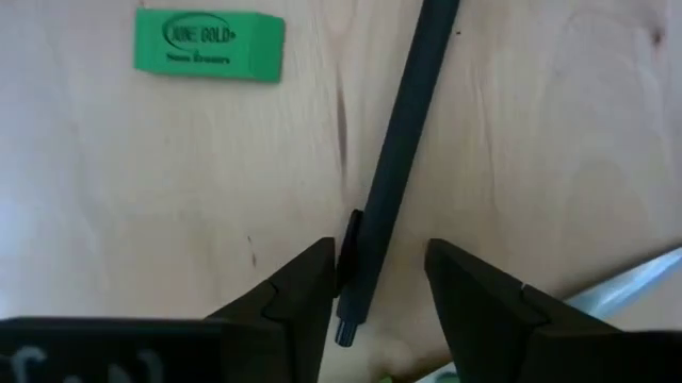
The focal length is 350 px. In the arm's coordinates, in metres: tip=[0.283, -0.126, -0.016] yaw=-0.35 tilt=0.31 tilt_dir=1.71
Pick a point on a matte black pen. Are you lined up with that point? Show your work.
Matte black pen: at (390, 170)
Where the gripper would land: (376, 255)
Error right in the picture ≈ 0.005 m
Error up in the picture ≈ 0.027 m
Picture right, in the arm's axes = (cos(yaw), sin(yaw)) = (cos(-0.35), sin(-0.35)) = (0.939, -0.343)
Picture up, in the arm's axes = (-sin(yaw), cos(yaw)) = (0.343, 0.939)
Move = error right · picture right + error up · picture up = 0.005 · (0.939, -0.343) + 0.027 · (0.343, 0.939) = (0.014, 0.024) m
New position = tip + move = (0.283, -0.126) + (0.014, 0.024) = (0.297, -0.102) m
Length of the move = √(0.014² + 0.024²) = 0.028 m
Lined up (within 0.02 m)? 0.028 ≥ 0.02, so no
